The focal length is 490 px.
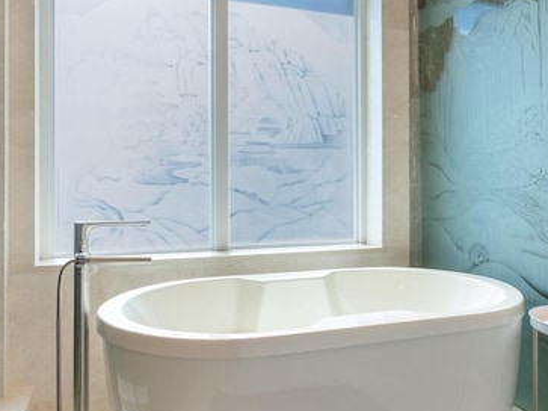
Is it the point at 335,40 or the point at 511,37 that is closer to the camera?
the point at 511,37

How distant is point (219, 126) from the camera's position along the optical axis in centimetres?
259

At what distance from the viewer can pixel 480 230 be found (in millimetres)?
2526

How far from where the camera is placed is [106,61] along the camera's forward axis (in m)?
2.42

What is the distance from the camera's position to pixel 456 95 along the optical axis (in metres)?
2.65

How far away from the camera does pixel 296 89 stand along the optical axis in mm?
2773

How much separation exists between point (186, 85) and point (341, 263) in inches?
50.4

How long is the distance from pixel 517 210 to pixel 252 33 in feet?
5.33

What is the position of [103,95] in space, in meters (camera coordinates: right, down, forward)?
(-0.85, -0.55, 2.41)

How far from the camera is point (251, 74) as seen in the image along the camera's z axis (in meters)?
2.66

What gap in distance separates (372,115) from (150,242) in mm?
1458

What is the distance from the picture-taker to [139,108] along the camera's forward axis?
8.11ft

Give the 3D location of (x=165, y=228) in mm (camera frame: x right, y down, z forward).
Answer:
(-561, 116, 2546)

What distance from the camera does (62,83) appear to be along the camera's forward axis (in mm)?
2362

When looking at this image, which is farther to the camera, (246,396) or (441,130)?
(441,130)

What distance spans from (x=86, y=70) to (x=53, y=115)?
0.27 m

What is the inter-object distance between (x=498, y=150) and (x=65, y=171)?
212 centimetres

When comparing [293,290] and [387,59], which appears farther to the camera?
[387,59]

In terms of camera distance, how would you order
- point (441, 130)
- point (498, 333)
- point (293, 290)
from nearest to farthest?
point (498, 333)
point (293, 290)
point (441, 130)

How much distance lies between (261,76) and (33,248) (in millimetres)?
1435

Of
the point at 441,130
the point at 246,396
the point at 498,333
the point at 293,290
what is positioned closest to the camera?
the point at 246,396

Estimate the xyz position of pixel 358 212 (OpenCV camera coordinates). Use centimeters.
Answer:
(50, 4, 294)

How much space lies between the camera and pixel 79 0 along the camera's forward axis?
2.37 m
